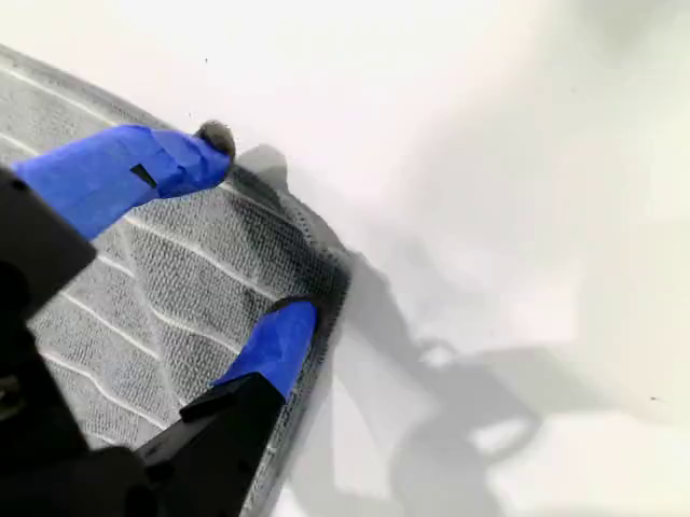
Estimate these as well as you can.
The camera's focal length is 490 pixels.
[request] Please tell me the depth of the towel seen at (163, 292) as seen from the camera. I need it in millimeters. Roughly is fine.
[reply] 174 mm
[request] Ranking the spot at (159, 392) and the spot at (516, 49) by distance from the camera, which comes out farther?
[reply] the spot at (159, 392)
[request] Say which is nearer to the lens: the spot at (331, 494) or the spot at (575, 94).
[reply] the spot at (575, 94)
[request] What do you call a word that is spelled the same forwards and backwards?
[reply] It's called a palindrome.
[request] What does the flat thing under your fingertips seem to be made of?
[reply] Woven fabric.
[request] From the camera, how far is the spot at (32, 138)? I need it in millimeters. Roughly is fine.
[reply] 184 mm
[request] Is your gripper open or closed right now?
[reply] It's open.
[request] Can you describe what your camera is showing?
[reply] My gripper's blue-wrapped fingers are over the corner of a grey towel with pale stripes, which is lying on a white surface with shadows across it.
